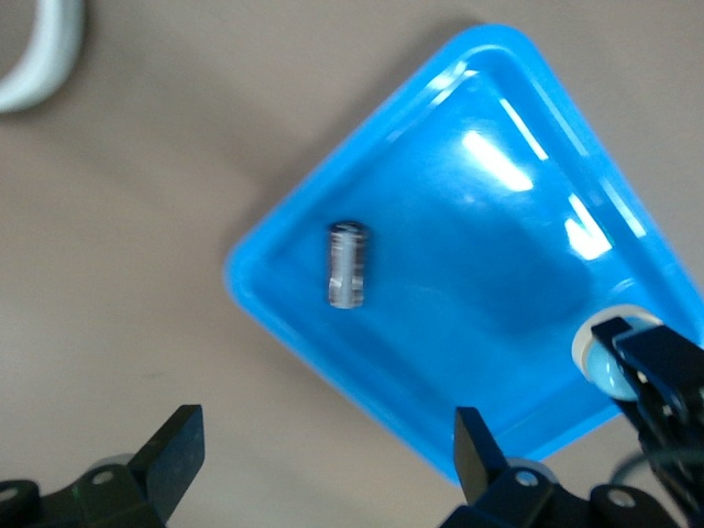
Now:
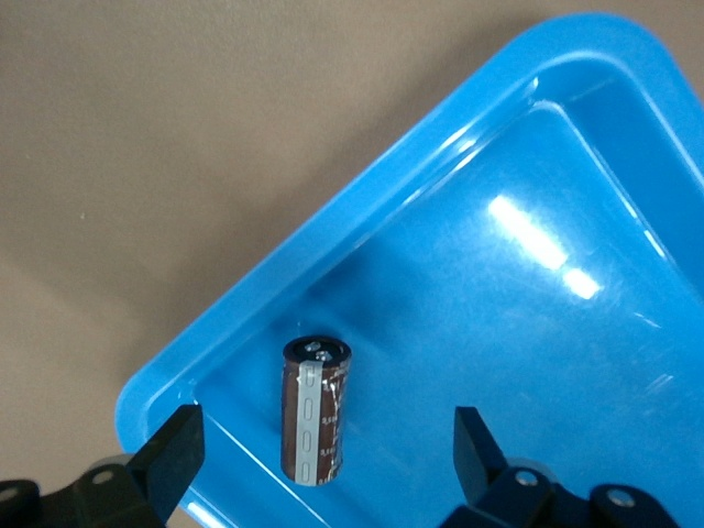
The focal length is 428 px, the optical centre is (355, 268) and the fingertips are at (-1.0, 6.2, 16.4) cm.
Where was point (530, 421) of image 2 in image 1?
[477, 262]
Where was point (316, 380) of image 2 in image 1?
[347, 242]
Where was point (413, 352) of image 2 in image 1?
[406, 226]
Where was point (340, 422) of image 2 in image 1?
[362, 268]
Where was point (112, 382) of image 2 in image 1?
[217, 254]
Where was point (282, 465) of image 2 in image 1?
[326, 302]
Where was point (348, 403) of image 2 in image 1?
[367, 262]
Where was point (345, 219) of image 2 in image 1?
[363, 144]
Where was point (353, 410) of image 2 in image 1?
[370, 267]
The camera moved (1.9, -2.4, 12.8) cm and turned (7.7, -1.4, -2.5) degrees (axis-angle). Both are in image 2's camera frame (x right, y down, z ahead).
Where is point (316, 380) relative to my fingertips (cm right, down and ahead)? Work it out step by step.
In image 1: (347, 242)
Lens distortion: small
Corrected for the turn = (347, 242) rotated by (-7.7, 1.4, 2.5) degrees = (357, 299)
Shift in y = 299 - 380 = -81 px
Pixels from centre = 299 - 268 = 31 px
Depth = (focal length * move down - pixels from centre * move ahead) / shift = (428 * (-2.4) - 31 * 12.8) / (-81) = (-1027.2 - 396.8) / (-81) = -1424 / (-81) = 17.6 cm
Right of the camera = (x - centre x) * depth / focal length = (316 - 355) * 17.6 / 428 = -1.6 cm
Down from the camera = (y - centre y) * depth / focal length = (380 - 268) * 17.6 / 428 = 4.6 cm
From the fingertips = (right, down, depth) - fingertips = (-1.6, 4.6, 17.6) - (-1.0, 6.2, 16.4) = (-0.6, -1.6, 1.2) cm
Between the fingers? maybe
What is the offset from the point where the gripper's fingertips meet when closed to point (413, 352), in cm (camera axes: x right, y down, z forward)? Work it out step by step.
In image 1: (406, 226)
Lens distortion: small
Corrected for the turn = (406, 226) rotated by (-7.7, 1.4, 2.5) degrees = (417, 286)
Shift in y = 286 - 352 = -66 px
Pixels from centre = 286 - 268 = 18 px
Depth = (focal length * move down - pixels from centre * move ahead) / shift = (428 * (-2.4) - 18 * 12.8) / (-66) = (-1027.2 - 230.4) / (-66) = -1257.6 / (-66) = 19.1 cm
Right of the camera = (x - centre x) * depth / focal length = (413 - 355) * 19.1 / 428 = 2.6 cm
Down from the camera = (y - centre y) * depth / focal length = (352 - 268) * 19.1 / 428 = 3.7 cm
From the fingertips = (right, down, depth) - fingertips = (2.6, 3.7, 19.1) - (-1.0, 6.2, 16.4) = (3.6, -2.5, 2.7) cm
Between the fingers? no
